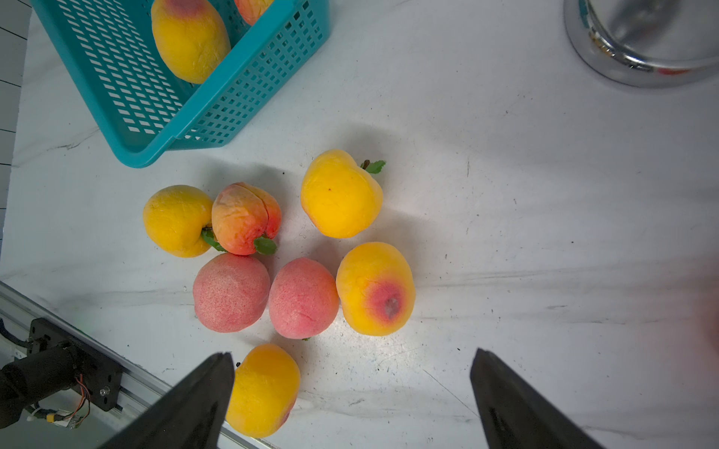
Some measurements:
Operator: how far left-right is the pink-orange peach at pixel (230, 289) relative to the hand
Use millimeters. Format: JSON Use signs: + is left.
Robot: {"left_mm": 120}
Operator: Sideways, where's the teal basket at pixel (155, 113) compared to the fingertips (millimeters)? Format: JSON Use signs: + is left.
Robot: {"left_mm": 220}
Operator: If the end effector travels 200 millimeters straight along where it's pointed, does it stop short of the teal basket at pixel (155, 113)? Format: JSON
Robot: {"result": true}
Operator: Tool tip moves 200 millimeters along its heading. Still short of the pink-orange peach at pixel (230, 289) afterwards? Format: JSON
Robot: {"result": false}
